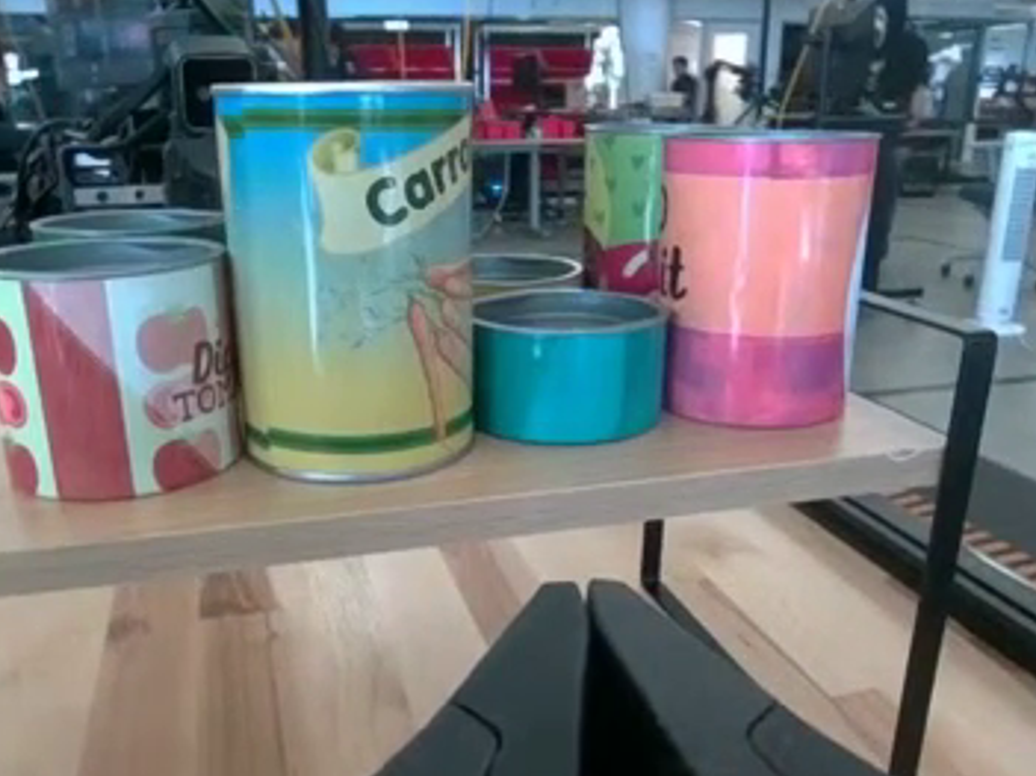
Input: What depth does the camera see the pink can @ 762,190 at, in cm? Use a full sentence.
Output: The pink can @ 762,190 sits 26.4 cm from the camera.
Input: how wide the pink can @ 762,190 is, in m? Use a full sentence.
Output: Side to side, the width of the pink can @ 762,190 is about 0.055 m.
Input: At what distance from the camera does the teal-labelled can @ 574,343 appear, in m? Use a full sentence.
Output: Looking through the camera, the teal-labelled can @ 574,343 is about 0.266 m away.
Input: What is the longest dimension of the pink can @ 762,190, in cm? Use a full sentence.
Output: The longest side of the pink can @ 762,190 is approximately 8.3 cm.
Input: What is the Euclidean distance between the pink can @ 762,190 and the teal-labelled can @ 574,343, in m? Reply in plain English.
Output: Straight-line distance, the pink can @ 762,190 to the teal-labelled can @ 574,343: 0.067 m.
